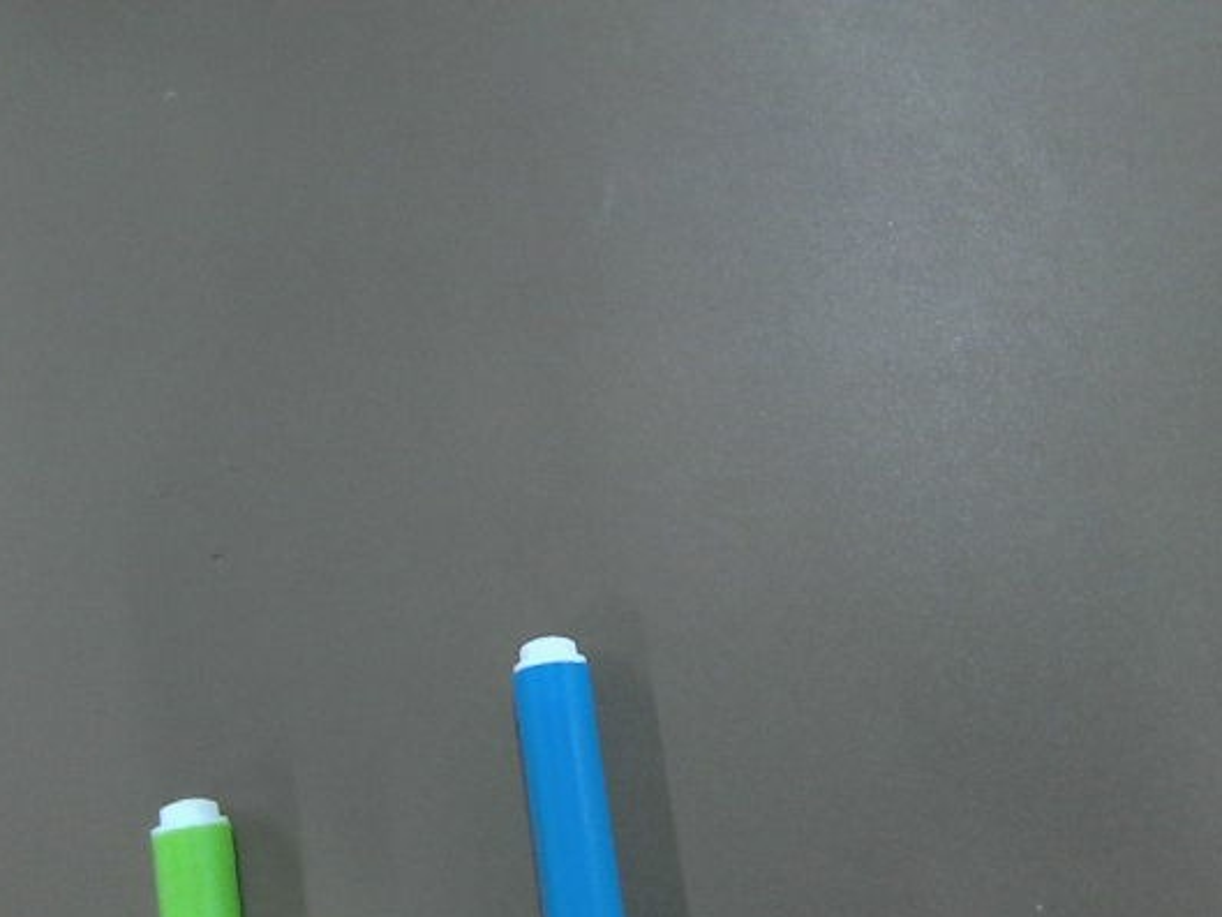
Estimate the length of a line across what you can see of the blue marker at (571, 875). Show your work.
True span ≈ 1.5 cm
Endpoints: (539, 880), (615, 870)
Apparent span = √((615 − 539)² + (880 − 870)²) = 77 px
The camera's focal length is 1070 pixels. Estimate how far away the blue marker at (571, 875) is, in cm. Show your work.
Distance = focal length × true span / apparent span = 1070 × 1.5 / 77 = 20.8 cm
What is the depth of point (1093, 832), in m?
0.208
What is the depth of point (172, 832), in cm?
21.9
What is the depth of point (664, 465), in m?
0.239
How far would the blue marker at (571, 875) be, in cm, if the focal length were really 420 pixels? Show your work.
Distance = focal length × true span / apparent span = 420 × 1.5 / 77 = 8.2 cm
